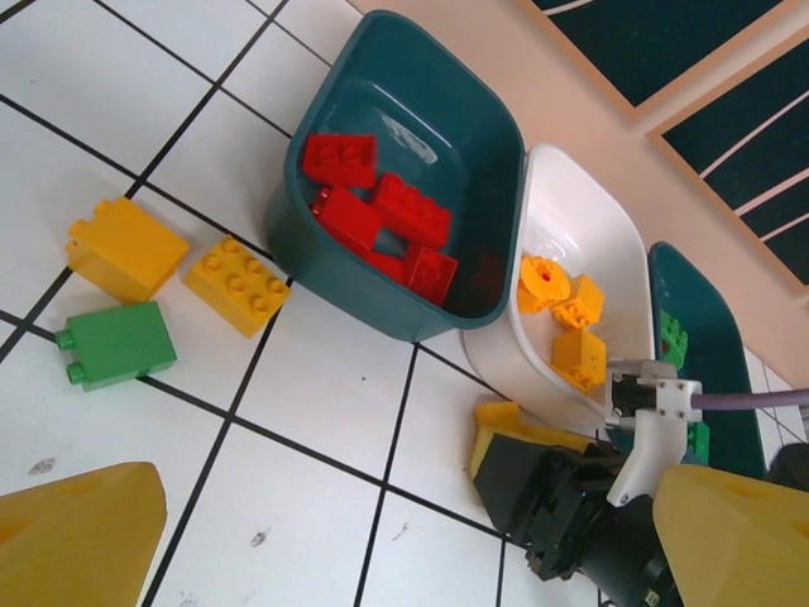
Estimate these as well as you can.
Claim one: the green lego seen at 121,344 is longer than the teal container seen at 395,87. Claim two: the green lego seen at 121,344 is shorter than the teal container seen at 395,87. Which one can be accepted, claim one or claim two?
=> Claim two.
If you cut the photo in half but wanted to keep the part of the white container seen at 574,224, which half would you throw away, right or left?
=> Left.
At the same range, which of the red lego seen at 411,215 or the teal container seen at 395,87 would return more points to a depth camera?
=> The teal container.
